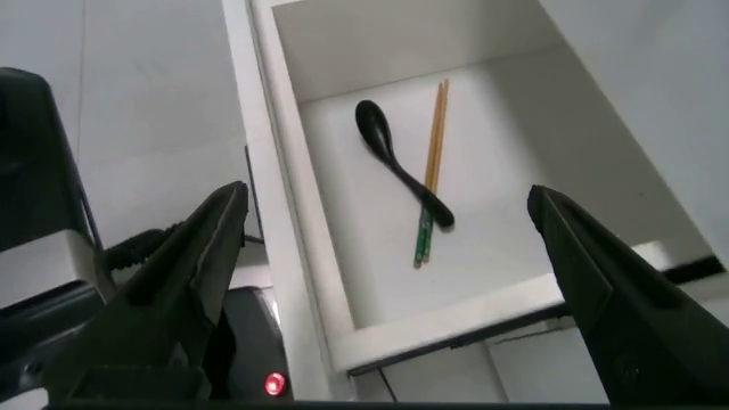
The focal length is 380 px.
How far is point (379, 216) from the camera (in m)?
0.40
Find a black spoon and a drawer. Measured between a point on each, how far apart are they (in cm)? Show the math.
Black spoon: pixel (370, 119), depth ≈ 41.7 cm
Drawer: pixel (362, 279), depth ≈ 37.1 cm
Offset across the image ≈ 17.0 cm
Depth offset = 41.7 - 37.1 = 4.6 cm
Distance = sqrt(offset across the image^2 + depth offset^2) = sqrt(17.0^2 + 4.6^2) = 17.6 cm
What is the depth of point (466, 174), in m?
0.41
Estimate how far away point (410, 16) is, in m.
0.37
